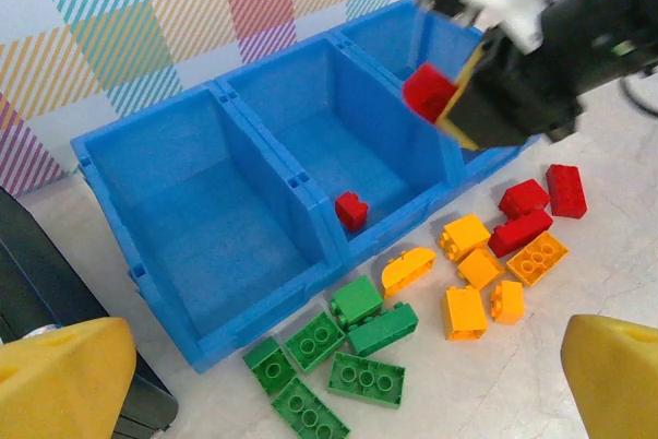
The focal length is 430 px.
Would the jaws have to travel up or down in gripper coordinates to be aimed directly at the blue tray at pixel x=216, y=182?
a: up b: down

b

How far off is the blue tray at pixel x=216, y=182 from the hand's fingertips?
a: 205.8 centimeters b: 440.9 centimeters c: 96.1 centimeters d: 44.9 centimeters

d

